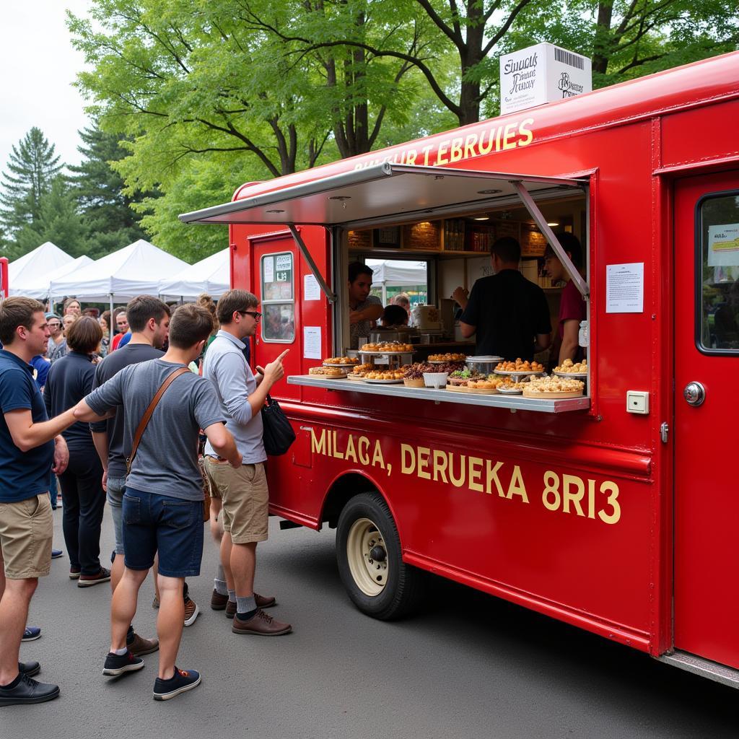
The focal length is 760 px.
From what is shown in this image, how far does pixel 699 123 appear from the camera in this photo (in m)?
3.23

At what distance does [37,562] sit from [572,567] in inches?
111

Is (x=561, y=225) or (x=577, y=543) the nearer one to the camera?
(x=577, y=543)

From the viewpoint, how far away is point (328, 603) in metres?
5.54

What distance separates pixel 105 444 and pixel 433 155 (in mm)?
2846

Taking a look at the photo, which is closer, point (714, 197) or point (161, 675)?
point (714, 197)

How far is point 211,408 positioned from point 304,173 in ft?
8.68

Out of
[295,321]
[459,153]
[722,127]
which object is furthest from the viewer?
[295,321]

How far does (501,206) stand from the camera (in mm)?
4539

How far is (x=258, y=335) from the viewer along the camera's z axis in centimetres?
653

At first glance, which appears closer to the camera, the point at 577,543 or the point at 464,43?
the point at 577,543

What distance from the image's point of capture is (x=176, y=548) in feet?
13.4

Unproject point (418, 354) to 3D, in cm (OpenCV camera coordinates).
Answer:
(47, -14, 730)

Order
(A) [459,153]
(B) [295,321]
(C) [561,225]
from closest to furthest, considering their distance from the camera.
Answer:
(A) [459,153], (B) [295,321], (C) [561,225]

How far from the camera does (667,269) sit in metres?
3.38

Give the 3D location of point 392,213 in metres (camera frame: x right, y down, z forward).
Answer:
(0.16, -1.05, 5.14)

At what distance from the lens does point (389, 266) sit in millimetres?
15273

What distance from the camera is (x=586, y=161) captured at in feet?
12.3

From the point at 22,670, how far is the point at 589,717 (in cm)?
315

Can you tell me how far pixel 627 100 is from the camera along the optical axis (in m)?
3.54

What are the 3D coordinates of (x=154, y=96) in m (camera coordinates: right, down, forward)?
(-4.40, -5.57, 15.56)

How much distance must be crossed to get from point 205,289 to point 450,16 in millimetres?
8175

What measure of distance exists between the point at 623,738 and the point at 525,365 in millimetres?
1902
